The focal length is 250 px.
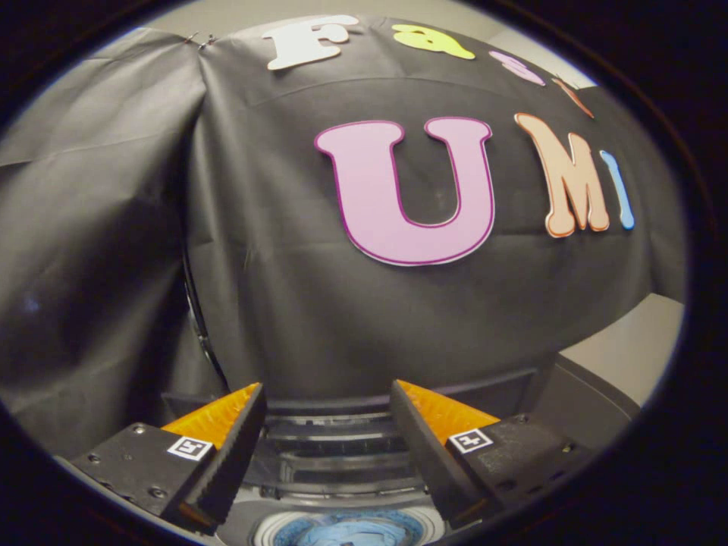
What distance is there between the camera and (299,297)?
15.89 inches

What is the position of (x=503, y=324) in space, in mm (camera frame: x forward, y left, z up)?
(408, -266, -107)

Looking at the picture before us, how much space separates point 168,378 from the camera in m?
0.28

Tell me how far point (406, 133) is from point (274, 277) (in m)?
0.36

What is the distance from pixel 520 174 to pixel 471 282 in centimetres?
25.8

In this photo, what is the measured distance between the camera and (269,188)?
0.37m

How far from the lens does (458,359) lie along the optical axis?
418 mm

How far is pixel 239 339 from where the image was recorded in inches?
15.44

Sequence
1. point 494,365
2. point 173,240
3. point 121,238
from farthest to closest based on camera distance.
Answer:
point 494,365, point 173,240, point 121,238

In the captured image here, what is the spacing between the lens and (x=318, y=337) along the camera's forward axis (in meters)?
0.41

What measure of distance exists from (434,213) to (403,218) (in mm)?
53

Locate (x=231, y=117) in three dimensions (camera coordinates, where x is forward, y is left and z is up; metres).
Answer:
(0.331, 0.234, 0.346)

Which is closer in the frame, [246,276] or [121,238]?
[121,238]

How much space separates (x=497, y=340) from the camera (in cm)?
41.3

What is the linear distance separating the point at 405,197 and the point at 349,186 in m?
0.09

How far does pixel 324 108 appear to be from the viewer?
34.6 centimetres

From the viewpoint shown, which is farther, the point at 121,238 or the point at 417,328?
the point at 417,328

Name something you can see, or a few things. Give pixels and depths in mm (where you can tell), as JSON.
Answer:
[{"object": "clothes", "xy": [355, 531]}, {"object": "lid", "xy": [332, 425]}, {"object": "pale worktop", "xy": [635, 349]}, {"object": "black cloth wall", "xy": [294, 288], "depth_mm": 401}, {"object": "washer", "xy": [340, 462]}]
